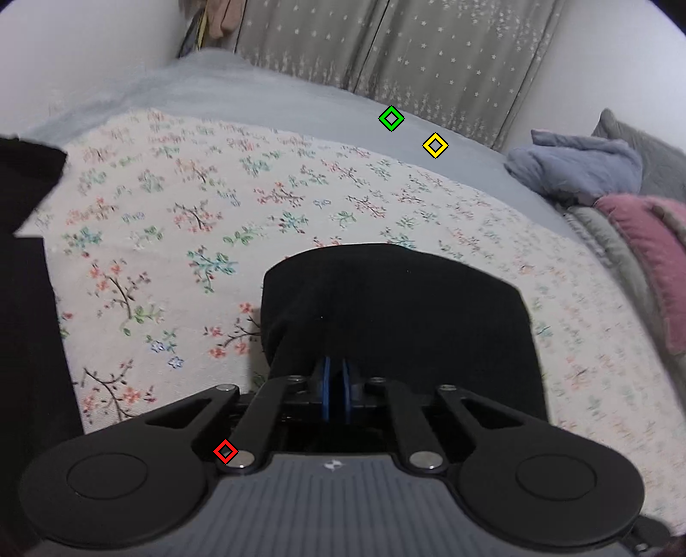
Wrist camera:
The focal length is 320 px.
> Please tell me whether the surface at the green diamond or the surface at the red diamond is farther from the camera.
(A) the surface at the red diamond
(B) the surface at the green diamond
B
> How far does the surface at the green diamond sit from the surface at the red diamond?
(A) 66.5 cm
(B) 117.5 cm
B
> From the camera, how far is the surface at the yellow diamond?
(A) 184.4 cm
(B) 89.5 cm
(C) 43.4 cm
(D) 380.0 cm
B
